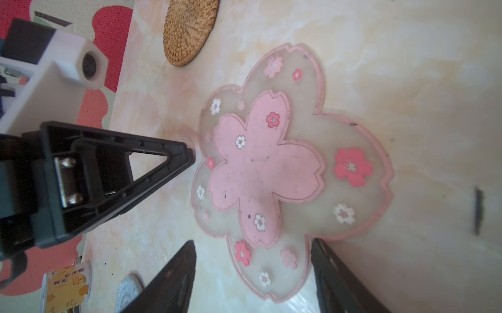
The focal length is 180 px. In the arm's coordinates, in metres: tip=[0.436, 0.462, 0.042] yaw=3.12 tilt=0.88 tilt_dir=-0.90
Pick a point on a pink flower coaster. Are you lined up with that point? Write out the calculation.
Pink flower coaster: pixel (293, 175)
Spot straight below the gripper: (274, 241)
Gap right in the picture ≈ 0.015 m
Gap up in the picture ≈ 0.039 m
Picture right, in the arm's axes = (cos(yaw), sin(yaw)) = (cos(3.12), sin(3.12)) = (-1.000, 0.022)
Picture up, in the arm's axes = (-sin(yaw), cos(yaw)) = (-0.022, -1.000)
Move = gap right * picture right + gap up * picture up = 0.015 * (-1.000, 0.022) + 0.039 * (-0.022, -1.000) = (-0.016, -0.039) m
New position = tip + move = (0.436, 0.462) + (-0.016, -0.039) = (0.420, 0.423) m
Distance to move = sqrt((-0.016)^2 + (-0.039)^2) = 0.042 m
Lined up (within 0.02 m)? 0.042 >= 0.02, so no
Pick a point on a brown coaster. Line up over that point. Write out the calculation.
Brown coaster: pixel (190, 16)
Spot straight below the gripper: (274, 241)
Gap right in the picture ≈ -0.103 m
Gap up in the picture ≈ 0.212 m
Picture right, in the arm's axes = (cos(yaw), sin(yaw)) = (cos(3.12), sin(3.12)) = (-1.000, 0.022)
Picture up, in the arm's axes = (-sin(yaw), cos(yaw)) = (-0.022, -1.000)
Move = gap right * picture right + gap up * picture up = -0.103 * (-1.000, 0.022) + 0.212 * (-0.022, -1.000) = (0.098, -0.214) m
New position = tip + move = (0.436, 0.462) + (0.098, -0.214) = (0.534, 0.248) m
Distance to move = sqrt(0.098^2 + (-0.214)^2) = 0.235 m
Lined up before the move (within 0.02 m)? 0.235 >= 0.02, so no
